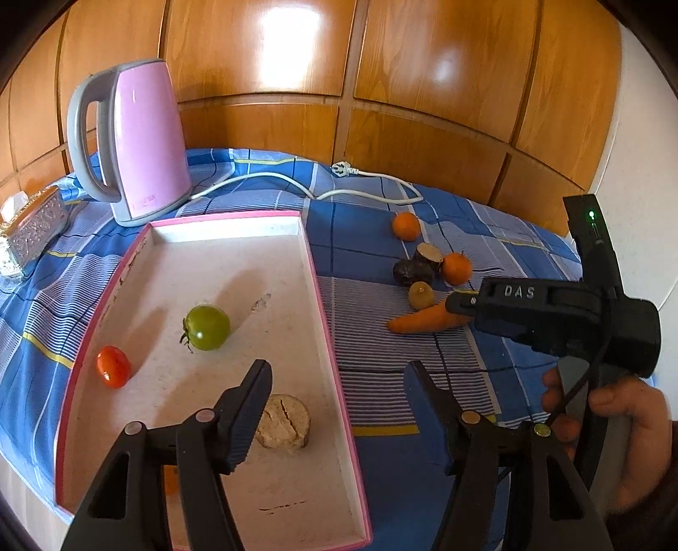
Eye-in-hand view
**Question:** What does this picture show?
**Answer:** A black gripper is held over a pink-rimmed tray with a few pieces of produce in it, on a table with a blue patterned cloth, while a hand holds another black device on the right.

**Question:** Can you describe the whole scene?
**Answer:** A table covered with a blue patterned cloth stands against a wood-panelled backing, with a pink kettle and its white cord at the back. A pale tray with a pink rim holds a green tomato, a small red tomato-like fruit and a rough beige round piece, and more produce, including a carrot and small orange fruits, lies on the cloth to its right. Black gripper jaws reach in from the bottom, and a hand on the right holds a black device marked DAS.

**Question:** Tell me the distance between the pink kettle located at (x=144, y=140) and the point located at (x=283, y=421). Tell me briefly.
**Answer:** roughly 0.352 metres

